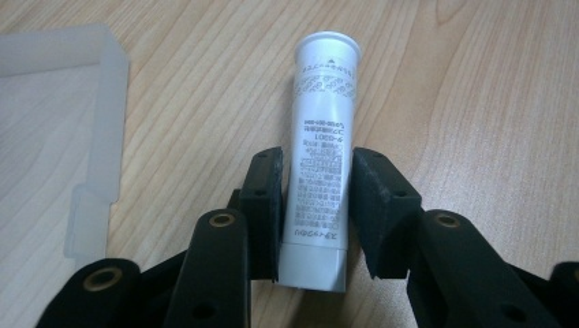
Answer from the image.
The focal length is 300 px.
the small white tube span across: 0.6 inches
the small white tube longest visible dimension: 3.0 inches
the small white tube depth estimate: 3.1 inches
